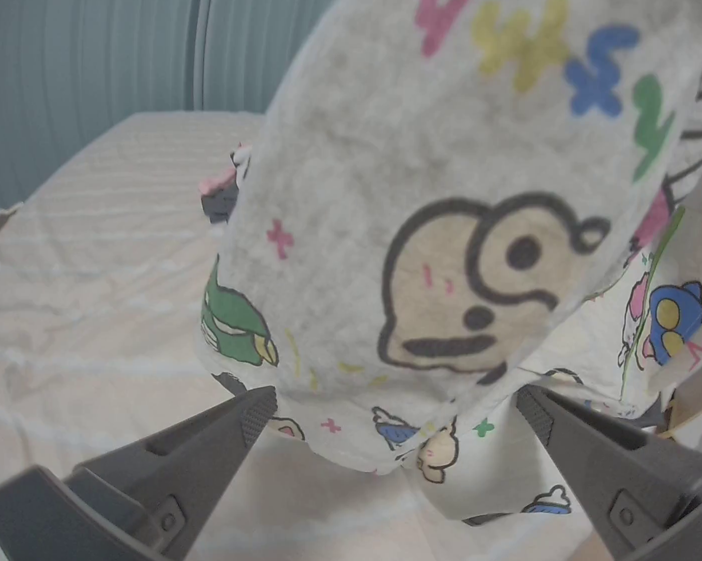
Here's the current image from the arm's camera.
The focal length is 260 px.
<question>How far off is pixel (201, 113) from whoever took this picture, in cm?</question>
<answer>That's 88.7 centimetres.</answer>
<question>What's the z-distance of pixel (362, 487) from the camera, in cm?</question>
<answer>Somewhere near 18.4 centimetres.</answer>
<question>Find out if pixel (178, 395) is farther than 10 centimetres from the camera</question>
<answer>Yes.</answer>
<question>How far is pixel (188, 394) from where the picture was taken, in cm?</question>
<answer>I'd estimate 21.6 centimetres.</answer>
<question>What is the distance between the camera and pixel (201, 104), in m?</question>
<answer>1.000 metres, roughly.</answer>
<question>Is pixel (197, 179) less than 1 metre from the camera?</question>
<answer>Yes.</answer>
